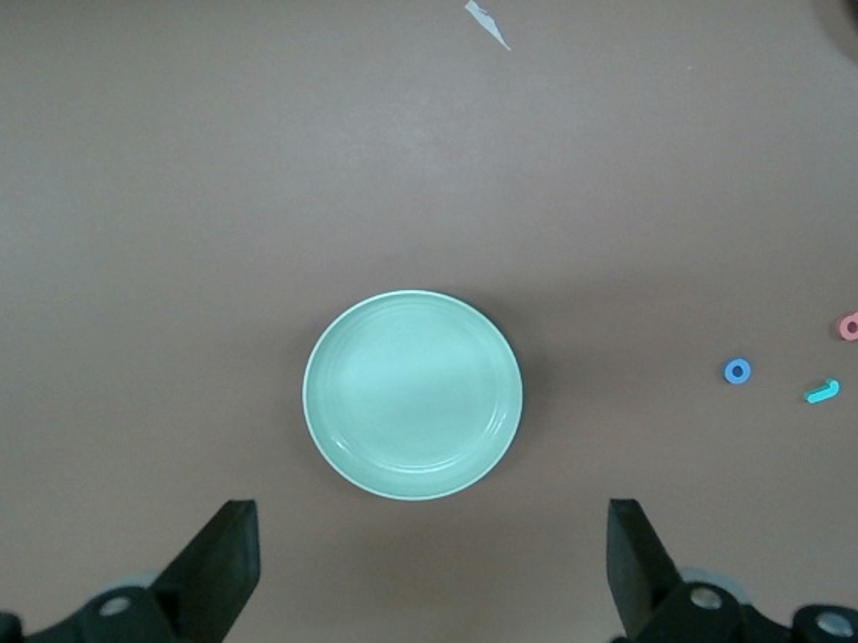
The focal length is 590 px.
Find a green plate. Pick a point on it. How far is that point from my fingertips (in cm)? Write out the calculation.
Where the fingertips would meet: at (434, 512), depth ≈ 16.4 cm
Green plate: at (411, 396), depth ≈ 55.4 cm
Forward = object depth - fingertip depth = 55.4 - 16.4 = 39.0 cm
Right of the fingertips ≈ -4.6 cm
Down from the fingertips ≈ 3.8 cm
Distance = √(forward² + right² + down²) = √(39.0² + (-4.6)² + 3.8²) = 39.5 cm
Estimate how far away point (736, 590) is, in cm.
59.8
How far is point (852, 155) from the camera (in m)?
0.541
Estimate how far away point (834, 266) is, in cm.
55.6
